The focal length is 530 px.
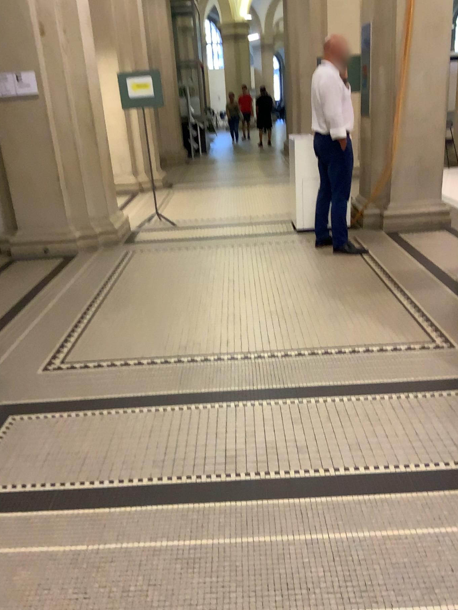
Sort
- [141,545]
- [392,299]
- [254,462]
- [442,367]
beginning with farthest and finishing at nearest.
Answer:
[392,299] → [442,367] → [254,462] → [141,545]

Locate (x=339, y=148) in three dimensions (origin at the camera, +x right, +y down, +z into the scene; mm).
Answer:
(995, -1402, 4770)

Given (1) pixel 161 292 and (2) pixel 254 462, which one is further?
(1) pixel 161 292

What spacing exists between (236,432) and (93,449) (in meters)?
0.63

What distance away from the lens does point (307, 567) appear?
5.63ft

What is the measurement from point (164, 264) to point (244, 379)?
7.12 feet

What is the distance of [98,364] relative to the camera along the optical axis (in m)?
3.11

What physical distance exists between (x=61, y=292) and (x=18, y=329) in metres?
0.70

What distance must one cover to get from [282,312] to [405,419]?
1370 millimetres

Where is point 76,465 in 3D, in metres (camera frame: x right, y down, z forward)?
(-0.64, 0.67, 2.27)

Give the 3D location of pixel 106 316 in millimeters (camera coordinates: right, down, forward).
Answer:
(-861, 85, 3762)

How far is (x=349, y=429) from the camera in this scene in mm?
2360

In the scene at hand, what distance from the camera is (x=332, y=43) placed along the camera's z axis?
4.61 meters

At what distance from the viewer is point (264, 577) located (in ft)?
5.55

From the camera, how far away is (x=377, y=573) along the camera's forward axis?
1.68m

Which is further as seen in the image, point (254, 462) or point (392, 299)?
point (392, 299)

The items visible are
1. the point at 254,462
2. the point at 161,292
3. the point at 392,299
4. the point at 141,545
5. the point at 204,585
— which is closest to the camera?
the point at 204,585

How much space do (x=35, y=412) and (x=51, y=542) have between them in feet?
2.98

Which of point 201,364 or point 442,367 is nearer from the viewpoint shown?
point 442,367

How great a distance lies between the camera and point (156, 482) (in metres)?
2.14

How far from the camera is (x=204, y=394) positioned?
107 inches

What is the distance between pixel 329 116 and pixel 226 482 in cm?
358

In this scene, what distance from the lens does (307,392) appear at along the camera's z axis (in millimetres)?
2670
